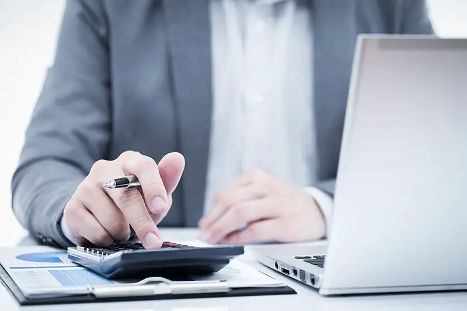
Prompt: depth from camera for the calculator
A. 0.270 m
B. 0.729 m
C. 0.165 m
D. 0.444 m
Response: B

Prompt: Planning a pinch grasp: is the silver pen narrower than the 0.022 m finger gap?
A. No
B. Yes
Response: B

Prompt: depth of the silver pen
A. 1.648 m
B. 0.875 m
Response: B

